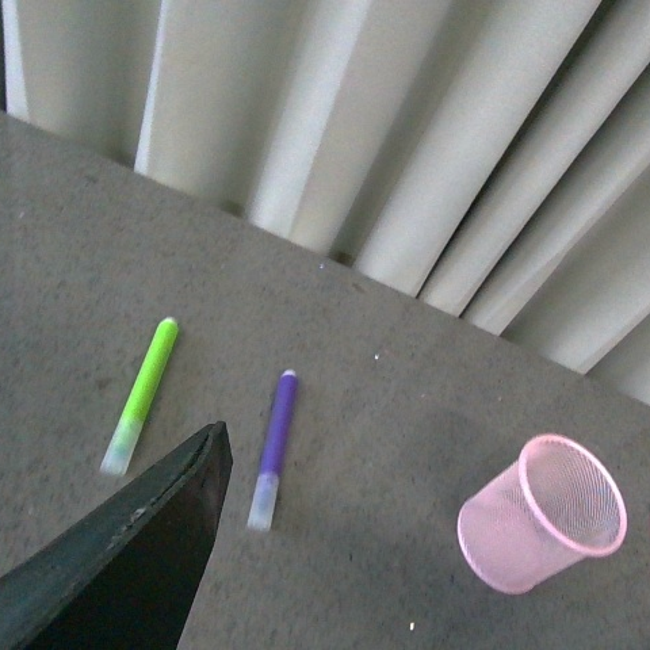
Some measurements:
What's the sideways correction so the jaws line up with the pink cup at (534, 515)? 0.084 meters to the right
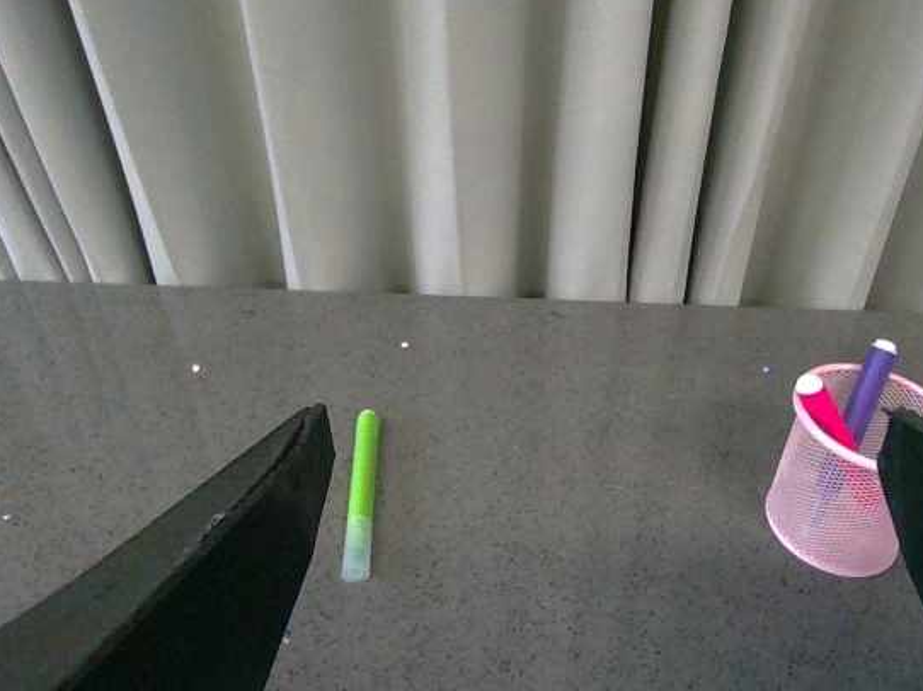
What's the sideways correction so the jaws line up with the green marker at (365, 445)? 0.127 meters to the left
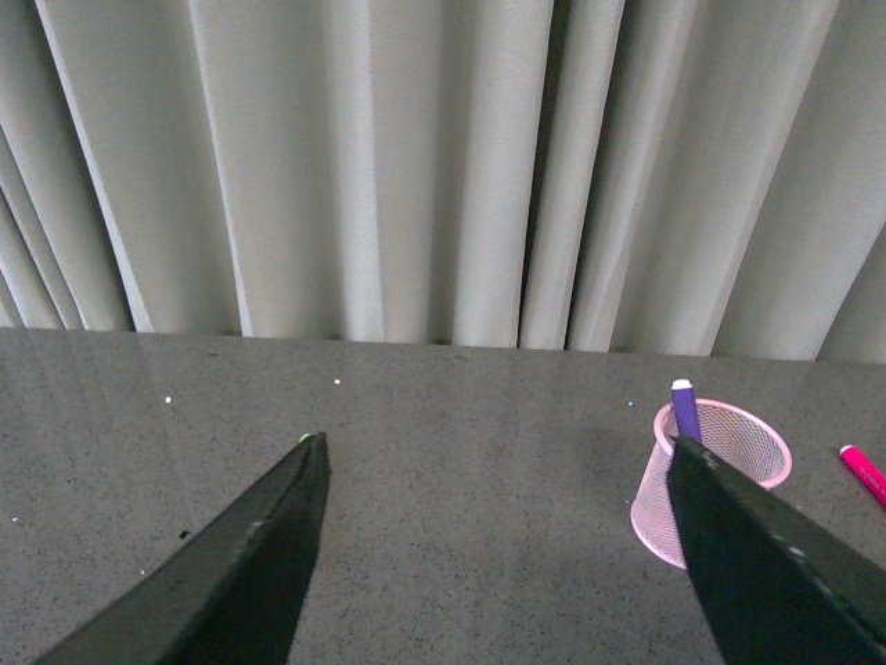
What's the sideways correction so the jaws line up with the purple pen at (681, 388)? 0.164 meters to the right
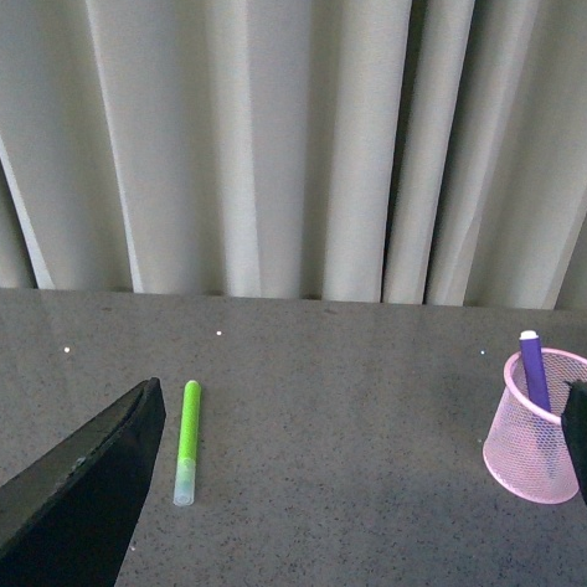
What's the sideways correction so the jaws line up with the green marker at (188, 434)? 0.119 meters to the left
